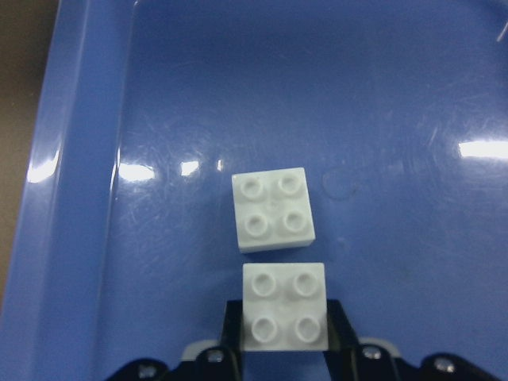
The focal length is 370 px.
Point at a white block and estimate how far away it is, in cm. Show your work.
Pixel: (284, 294)
Opposite edges: (285, 263), (285, 350)
Apparent size = 350 - 263 = 87 px
Actual size: about 3.1 cm
Distance from the camera = focal length * actual size / apparent size = 370 * 3.1 / 87 = 13.2 cm
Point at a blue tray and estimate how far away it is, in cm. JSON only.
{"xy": [170, 97], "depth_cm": 19.0}
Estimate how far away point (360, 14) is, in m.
0.206
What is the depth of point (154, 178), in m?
0.177
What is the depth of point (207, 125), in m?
0.186
